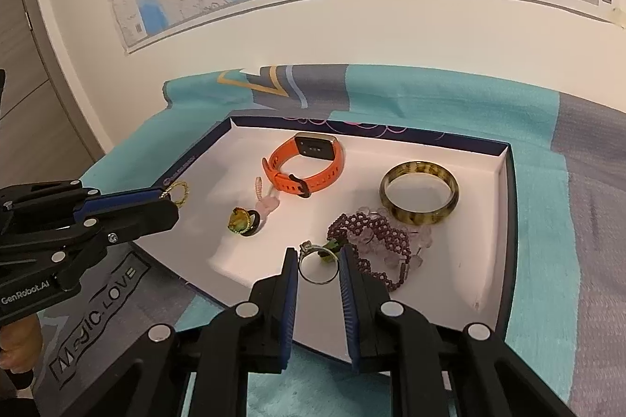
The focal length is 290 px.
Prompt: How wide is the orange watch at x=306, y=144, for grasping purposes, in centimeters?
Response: around 6.8 cm

